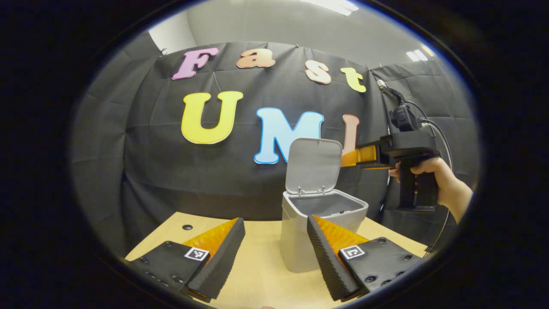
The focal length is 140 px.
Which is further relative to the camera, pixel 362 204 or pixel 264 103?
pixel 264 103

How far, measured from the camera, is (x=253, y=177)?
71.6 centimetres

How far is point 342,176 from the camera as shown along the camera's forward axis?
784mm

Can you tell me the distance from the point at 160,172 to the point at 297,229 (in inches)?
32.74

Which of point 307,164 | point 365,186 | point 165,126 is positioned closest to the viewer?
point 307,164

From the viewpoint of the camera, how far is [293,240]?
0.308 metres

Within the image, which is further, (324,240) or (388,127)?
(388,127)

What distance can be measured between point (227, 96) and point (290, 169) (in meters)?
0.568

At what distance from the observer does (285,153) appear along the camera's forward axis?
0.726 meters

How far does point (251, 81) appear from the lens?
0.692m

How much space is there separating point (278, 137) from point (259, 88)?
356mm

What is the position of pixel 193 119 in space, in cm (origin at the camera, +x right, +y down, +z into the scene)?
(-44.1, -24.5, 64.2)

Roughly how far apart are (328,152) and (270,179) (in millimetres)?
366

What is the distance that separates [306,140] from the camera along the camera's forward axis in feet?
1.477

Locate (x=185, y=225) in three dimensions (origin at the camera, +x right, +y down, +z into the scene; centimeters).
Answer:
(-47.6, 41.3, 55.3)

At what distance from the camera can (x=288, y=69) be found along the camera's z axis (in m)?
0.719

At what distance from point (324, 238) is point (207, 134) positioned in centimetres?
73.1

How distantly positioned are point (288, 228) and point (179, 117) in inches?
32.39

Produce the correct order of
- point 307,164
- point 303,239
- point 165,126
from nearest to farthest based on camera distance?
point 303,239
point 307,164
point 165,126

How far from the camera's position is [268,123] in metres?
0.701

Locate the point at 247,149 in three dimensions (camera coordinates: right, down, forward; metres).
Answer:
(-0.132, -0.055, 0.701)

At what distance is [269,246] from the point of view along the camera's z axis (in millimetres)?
485

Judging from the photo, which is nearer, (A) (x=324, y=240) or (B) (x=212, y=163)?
(A) (x=324, y=240)
